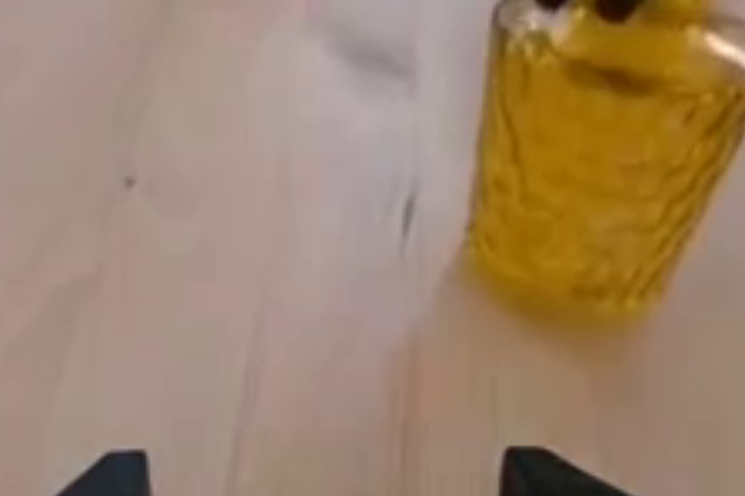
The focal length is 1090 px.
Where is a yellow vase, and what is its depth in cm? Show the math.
Position in the image: (620, 104)
Opposite edges: (486, 108), (740, 138)
Apparent span = √((740 - 486)² + (138 - 108)²) = 256 px
Actual span ≈ 6.5 cm
Depth = focal length × actual span / apparent span = 1090 × 6.5 / 256 = 27.7 cm
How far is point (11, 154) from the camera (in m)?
0.344
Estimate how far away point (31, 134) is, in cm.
35.2
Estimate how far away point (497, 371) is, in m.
0.299
